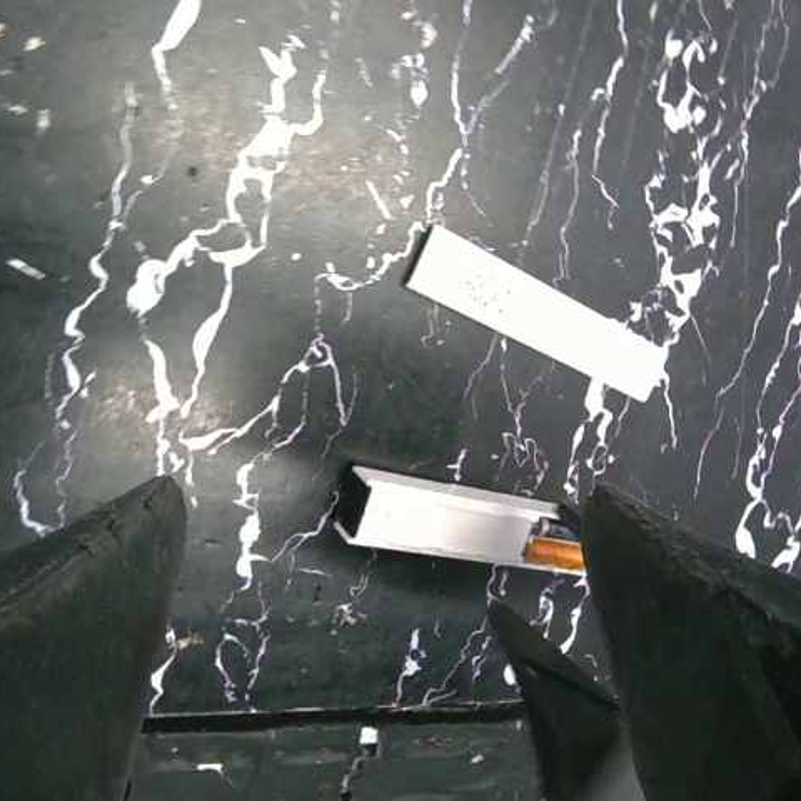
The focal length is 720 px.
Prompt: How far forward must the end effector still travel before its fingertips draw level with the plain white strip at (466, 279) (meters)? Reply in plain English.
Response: Counting only the direction the gripper points, the plain white strip at (466, 279) is ahead of the jaw tips by 0.159m.

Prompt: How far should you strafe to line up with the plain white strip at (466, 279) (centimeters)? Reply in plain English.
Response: The TCP must translate sideways to align with the plain white strip at (466, 279), by 3.4cm right.

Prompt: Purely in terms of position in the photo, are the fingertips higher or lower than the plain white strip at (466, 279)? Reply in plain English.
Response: In the photo, the fingertips appear lower than the plain white strip at (466, 279).

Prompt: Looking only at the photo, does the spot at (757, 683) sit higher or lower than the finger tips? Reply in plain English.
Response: The spot at (757, 683) is lower in the photo.

